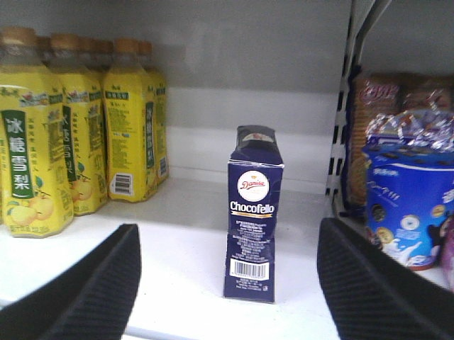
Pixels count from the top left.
The sideways correction needed to align the end effector with the yellow label @ 37,202 is 0.19 metres left.
The gripper's remaining advance to be level with the yellow label @ 37,202 is 0.23 metres.
